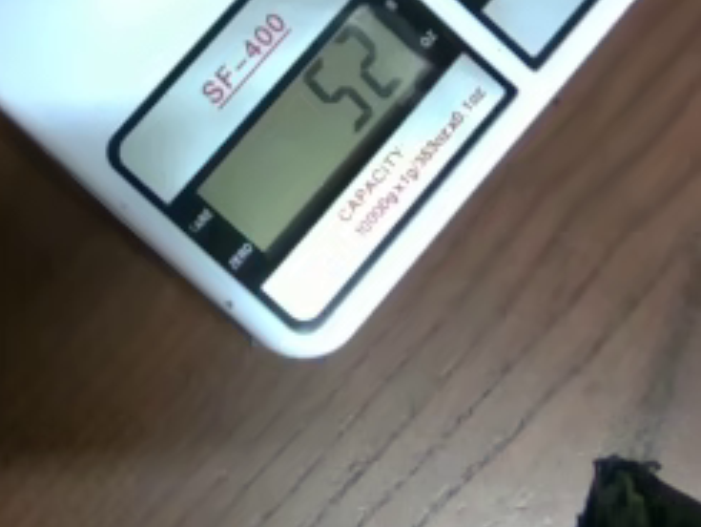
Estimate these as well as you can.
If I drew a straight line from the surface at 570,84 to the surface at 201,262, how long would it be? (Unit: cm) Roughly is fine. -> about 9 centimeters
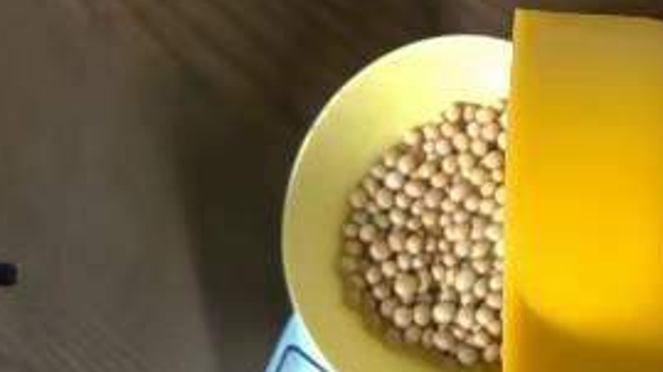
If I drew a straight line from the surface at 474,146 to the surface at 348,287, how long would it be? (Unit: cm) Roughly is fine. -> about 6 centimeters
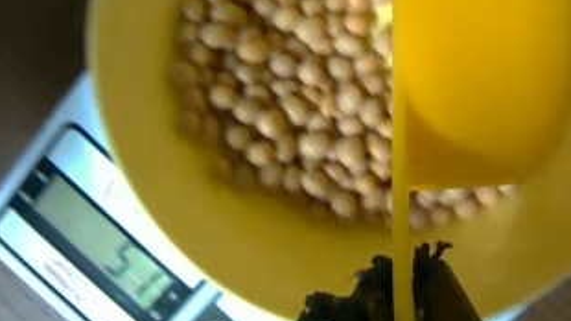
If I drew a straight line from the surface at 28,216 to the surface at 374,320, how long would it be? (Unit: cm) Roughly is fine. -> about 17 centimeters
